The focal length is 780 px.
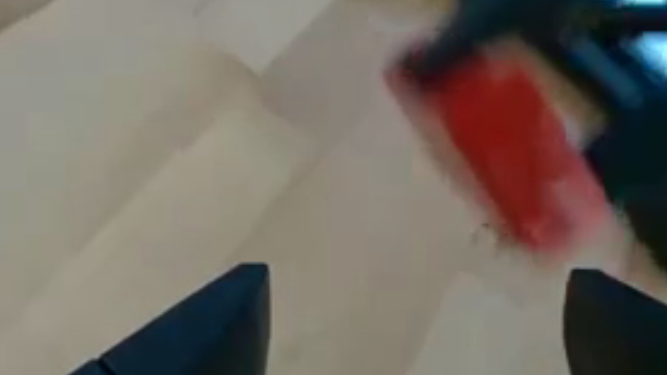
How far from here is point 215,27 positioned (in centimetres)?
40.7

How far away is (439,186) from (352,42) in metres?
0.101

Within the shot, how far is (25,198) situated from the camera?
0.306 m

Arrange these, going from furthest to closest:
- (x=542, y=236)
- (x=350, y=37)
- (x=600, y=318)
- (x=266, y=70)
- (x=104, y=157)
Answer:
(x=350, y=37) → (x=266, y=70) → (x=104, y=157) → (x=542, y=236) → (x=600, y=318)

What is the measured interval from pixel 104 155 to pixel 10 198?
4.5 centimetres

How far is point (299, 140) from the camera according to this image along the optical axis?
1.289 ft

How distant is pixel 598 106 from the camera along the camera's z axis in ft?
1.782

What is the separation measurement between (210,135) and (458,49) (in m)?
0.236

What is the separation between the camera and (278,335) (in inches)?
12.94

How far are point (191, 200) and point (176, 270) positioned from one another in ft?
0.116

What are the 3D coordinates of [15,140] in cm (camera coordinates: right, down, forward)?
(-12.9, -1.9, 31.7)

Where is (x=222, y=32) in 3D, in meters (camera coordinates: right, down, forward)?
(-0.058, -0.081, 0.407)

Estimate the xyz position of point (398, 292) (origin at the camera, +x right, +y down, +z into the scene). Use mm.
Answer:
(31, 50, 372)

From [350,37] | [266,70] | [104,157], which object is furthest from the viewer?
[350,37]

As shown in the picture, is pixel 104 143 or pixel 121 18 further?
pixel 121 18

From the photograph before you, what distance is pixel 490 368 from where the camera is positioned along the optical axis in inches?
14.72

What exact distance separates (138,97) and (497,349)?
0.210 metres

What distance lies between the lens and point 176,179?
1.132 feet

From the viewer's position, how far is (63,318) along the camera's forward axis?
0.289 meters

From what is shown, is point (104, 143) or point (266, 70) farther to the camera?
point (266, 70)

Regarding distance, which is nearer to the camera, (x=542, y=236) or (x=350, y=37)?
(x=542, y=236)

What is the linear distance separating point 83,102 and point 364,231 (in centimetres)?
14.4

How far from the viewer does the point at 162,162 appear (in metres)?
0.346
